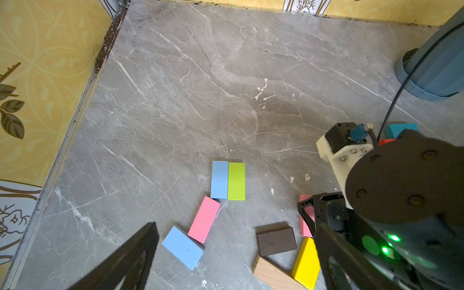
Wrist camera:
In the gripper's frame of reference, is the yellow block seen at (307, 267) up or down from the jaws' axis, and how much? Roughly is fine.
It's 18 cm down in the gripper's frame.
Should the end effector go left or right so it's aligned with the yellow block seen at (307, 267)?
Should be right.
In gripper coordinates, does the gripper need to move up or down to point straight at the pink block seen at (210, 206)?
You'd move down.
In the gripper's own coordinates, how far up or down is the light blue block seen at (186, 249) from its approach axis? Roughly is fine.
It's 16 cm down.
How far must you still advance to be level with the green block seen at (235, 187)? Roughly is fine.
It's 15 cm.
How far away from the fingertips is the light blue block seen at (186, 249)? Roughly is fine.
It's 20 cm.
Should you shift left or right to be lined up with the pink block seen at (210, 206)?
I'd say left.
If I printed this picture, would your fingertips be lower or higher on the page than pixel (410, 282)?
The fingertips are higher in the picture.
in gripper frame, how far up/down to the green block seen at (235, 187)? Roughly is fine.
Move 11 cm down.
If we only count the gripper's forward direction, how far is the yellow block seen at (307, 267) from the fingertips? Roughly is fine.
About 8 cm, forward only.
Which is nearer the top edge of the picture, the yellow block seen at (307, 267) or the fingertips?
The fingertips are nearer the top of the picture than the yellow block seen at (307, 267).
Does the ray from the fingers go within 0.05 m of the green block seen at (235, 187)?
Nope.
